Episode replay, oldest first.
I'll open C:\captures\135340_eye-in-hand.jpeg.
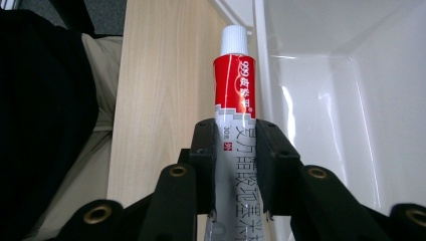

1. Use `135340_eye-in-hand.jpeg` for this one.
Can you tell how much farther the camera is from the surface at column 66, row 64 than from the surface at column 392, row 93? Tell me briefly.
8.2 centimeters behind.
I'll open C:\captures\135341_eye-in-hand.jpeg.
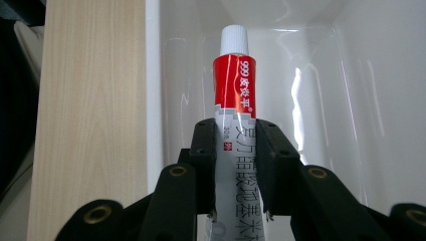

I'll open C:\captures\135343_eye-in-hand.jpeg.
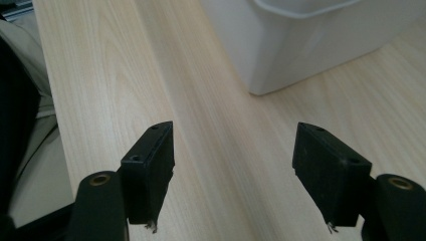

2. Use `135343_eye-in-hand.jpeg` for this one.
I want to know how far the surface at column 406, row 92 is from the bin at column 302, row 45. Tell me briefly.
Somewhere around 14.7 centimeters.
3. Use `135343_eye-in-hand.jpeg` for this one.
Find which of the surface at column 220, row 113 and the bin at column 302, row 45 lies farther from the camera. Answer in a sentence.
The more distant is the surface at column 220, row 113.
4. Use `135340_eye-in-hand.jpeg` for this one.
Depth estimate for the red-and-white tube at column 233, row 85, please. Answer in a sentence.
Its depth is about 9.6 centimeters.
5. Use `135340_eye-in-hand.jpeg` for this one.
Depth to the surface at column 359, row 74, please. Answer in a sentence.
It's roughly 30.9 centimeters from the lens.
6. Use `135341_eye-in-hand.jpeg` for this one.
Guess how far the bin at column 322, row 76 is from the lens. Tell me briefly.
Maybe 23.2 centimeters.
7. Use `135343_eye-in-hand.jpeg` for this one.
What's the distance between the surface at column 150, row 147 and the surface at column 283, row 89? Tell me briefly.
Around 16.9 centimeters.
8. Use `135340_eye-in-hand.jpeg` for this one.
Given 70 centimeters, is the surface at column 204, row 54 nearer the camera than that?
Yep
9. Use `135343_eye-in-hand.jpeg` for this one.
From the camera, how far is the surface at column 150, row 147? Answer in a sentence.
It's roughly 7.8 centimeters from the lens.
